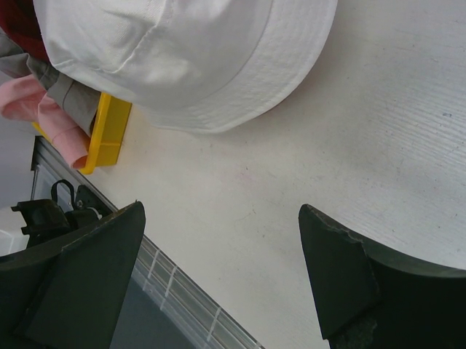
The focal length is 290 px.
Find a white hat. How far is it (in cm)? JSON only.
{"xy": [206, 65], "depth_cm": 20.2}
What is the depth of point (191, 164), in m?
0.430
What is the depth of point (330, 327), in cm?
10.2
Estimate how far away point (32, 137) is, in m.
0.706
